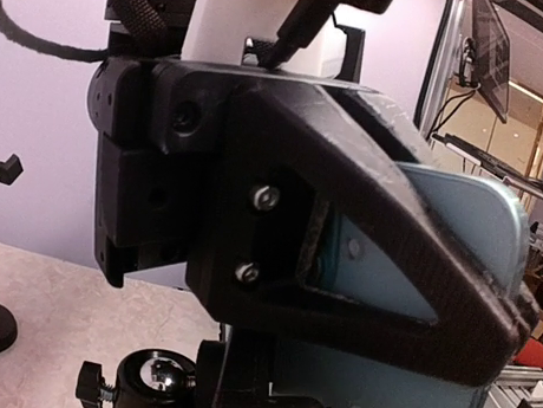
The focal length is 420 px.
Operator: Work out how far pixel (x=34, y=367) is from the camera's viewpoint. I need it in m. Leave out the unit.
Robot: 0.406
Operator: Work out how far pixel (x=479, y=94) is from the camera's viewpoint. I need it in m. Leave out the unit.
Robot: 0.649
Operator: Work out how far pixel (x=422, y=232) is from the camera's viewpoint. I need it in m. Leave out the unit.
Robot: 0.075
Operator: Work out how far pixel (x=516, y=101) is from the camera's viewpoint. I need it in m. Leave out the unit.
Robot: 4.058
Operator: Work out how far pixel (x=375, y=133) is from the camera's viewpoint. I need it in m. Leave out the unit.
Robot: 0.101
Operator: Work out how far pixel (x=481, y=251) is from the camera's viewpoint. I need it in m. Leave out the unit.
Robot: 0.074
